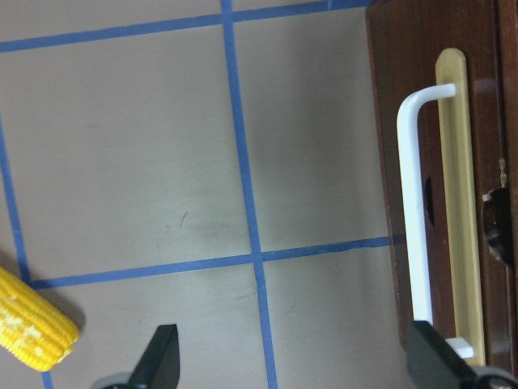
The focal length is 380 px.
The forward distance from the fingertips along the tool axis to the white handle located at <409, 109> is 6.6 centimeters.
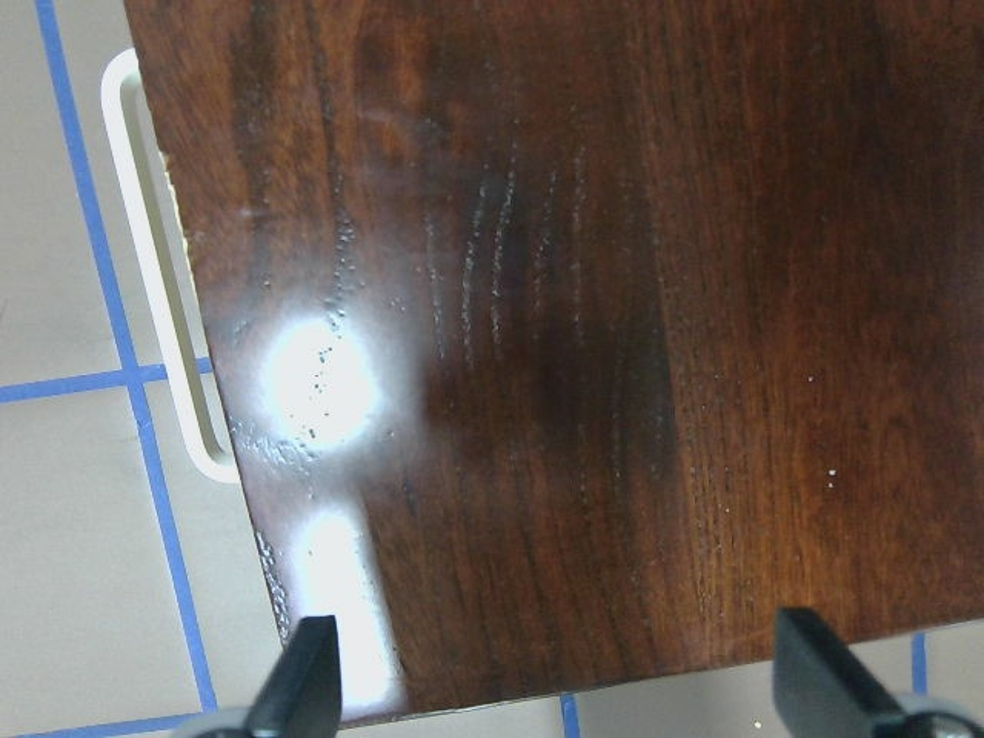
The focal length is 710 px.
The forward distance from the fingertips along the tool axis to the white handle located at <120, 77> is 11.6 centimeters.
